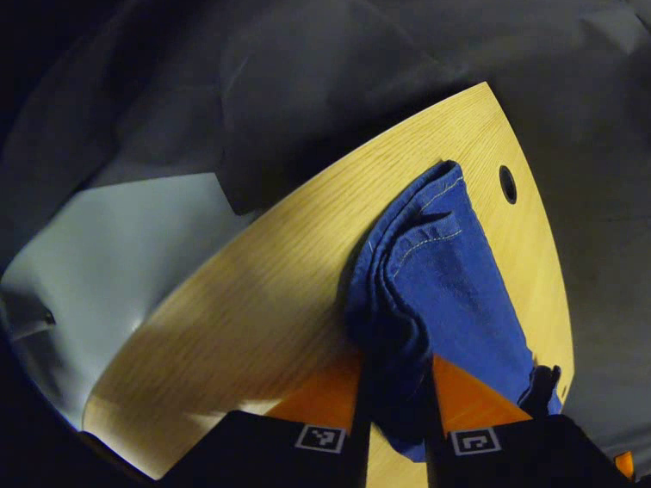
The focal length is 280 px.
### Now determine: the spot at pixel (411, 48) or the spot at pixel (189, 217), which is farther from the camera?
the spot at pixel (189, 217)

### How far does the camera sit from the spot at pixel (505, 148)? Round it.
33 centimeters

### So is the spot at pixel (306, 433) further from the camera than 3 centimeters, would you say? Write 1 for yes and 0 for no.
1

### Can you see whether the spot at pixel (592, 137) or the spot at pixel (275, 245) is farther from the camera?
the spot at pixel (592, 137)

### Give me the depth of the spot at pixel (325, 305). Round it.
14 centimeters

